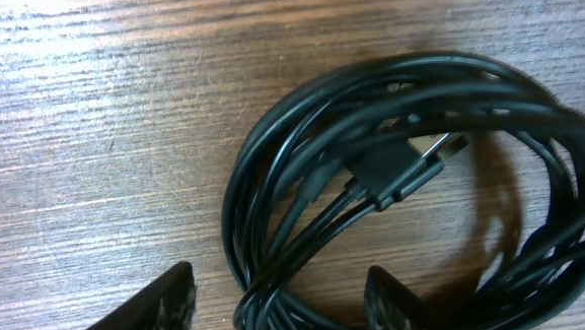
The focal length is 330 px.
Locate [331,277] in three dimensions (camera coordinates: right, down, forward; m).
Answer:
(0.015, 0.044, 0.128)

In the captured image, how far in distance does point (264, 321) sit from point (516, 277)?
3.61 inches

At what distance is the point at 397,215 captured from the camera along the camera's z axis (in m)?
0.12

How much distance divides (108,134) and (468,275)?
0.14 metres

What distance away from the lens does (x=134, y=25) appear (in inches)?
3.64

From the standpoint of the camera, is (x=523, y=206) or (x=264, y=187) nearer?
(x=264, y=187)

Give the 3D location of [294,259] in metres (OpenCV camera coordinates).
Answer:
(0.001, 0.029, 0.102)

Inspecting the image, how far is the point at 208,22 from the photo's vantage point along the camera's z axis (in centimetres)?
9.4

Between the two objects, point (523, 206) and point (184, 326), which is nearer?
point (184, 326)

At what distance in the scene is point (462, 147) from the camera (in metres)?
0.11

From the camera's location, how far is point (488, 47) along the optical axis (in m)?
0.11

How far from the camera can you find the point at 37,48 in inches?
3.60

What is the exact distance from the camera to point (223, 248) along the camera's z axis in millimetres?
118

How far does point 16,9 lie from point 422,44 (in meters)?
0.12

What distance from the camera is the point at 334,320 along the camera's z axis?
0.428 ft

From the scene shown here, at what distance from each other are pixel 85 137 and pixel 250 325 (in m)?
0.08

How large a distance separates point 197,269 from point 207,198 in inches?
1.14

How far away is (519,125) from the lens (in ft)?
0.28

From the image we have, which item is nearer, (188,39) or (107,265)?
(188,39)

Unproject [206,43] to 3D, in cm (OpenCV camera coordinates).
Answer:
(-2.5, -3.6, 9.6)

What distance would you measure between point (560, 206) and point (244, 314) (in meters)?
0.11
